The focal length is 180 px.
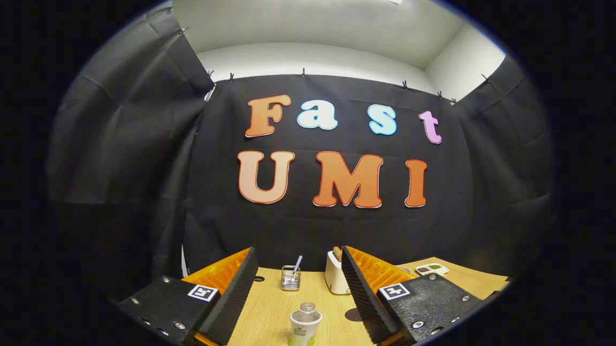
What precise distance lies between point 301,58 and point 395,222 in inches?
63.23

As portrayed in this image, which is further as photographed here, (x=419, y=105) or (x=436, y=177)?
(x=419, y=105)

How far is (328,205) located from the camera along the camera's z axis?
0.801 metres

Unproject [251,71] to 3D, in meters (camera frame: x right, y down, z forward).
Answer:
(-0.443, -0.950, 1.149)

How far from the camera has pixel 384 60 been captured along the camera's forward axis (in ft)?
4.429

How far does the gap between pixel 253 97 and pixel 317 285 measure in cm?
122.4

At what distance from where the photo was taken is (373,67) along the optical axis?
1.267 meters

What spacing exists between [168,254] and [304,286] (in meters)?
0.687

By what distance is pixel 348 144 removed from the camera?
0.901m

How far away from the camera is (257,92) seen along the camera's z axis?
101.9cm

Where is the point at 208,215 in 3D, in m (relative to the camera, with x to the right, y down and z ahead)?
(-0.516, 0.254, 0.782)

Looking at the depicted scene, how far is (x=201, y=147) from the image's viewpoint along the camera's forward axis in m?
0.866

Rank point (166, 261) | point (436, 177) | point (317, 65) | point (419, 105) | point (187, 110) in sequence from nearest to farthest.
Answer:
point (166, 261) < point (187, 110) < point (436, 177) < point (419, 105) < point (317, 65)

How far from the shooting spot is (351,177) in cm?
83.7

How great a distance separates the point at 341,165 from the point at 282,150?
1.010 ft

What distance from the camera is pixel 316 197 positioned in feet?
2.651

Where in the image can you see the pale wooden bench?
[274, 320]

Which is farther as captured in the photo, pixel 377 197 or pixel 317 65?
pixel 317 65
